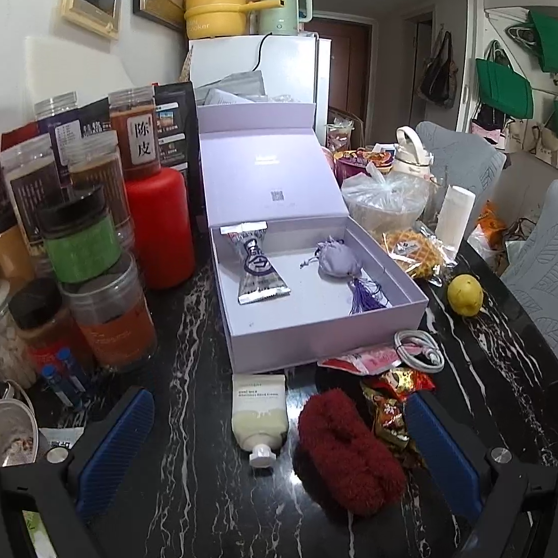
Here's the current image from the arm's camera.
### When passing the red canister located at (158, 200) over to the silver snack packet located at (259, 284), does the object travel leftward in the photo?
No

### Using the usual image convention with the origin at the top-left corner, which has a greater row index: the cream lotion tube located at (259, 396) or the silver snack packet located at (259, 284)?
The cream lotion tube

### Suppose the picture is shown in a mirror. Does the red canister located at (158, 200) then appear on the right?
Yes

